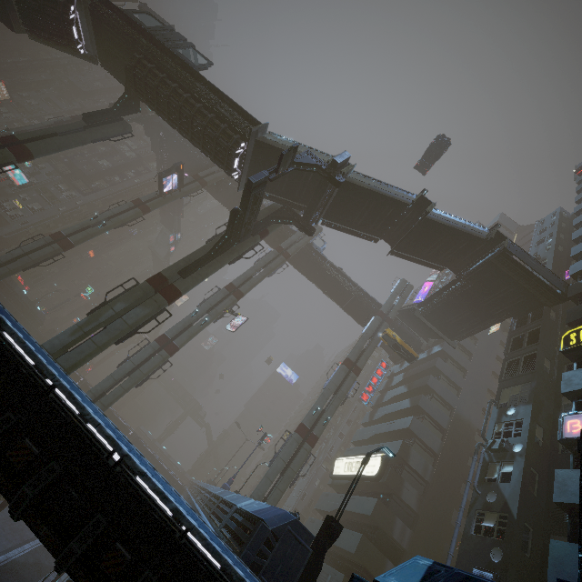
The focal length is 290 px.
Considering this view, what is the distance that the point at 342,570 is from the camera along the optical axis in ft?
81.4

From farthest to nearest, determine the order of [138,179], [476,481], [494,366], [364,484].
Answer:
[138,179]
[494,366]
[364,484]
[476,481]

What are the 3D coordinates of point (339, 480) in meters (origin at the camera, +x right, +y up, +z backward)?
(5.65, -22.03, -33.81)

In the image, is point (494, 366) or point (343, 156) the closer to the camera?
point (343, 156)

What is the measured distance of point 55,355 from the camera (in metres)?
15.3

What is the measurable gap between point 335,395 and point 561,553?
2007cm

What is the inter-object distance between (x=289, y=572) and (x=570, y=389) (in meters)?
16.5

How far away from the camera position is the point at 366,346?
3531 centimetres

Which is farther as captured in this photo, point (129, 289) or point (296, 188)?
point (296, 188)

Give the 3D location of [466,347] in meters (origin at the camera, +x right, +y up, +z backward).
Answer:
(23.22, -7.50, -38.41)

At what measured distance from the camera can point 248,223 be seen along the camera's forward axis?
71.9ft

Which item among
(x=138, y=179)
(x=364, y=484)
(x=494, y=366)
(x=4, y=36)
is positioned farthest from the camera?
(x=4, y=36)

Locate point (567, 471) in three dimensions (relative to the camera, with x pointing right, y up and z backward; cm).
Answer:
(1204, -785, -1265)

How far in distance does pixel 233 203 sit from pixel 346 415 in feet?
147

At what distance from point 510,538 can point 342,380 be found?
1814cm

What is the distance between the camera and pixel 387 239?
27.0m

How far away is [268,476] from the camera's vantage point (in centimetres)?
2466

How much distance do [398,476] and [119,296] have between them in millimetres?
28248

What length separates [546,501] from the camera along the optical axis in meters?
15.5

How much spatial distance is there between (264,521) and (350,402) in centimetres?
5359

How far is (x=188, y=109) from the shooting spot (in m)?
21.9

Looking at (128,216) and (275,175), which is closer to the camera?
(275,175)

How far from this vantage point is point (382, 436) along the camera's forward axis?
3434 centimetres
